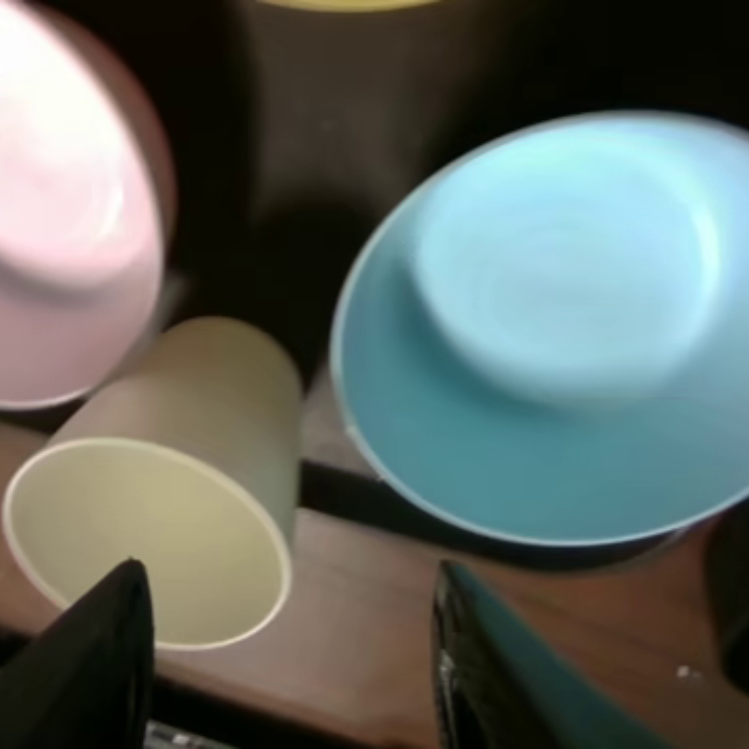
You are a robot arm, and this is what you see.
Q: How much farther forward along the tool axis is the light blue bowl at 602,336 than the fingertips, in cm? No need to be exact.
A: About 12cm.
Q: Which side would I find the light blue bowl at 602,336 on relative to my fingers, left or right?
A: I'm going with right.
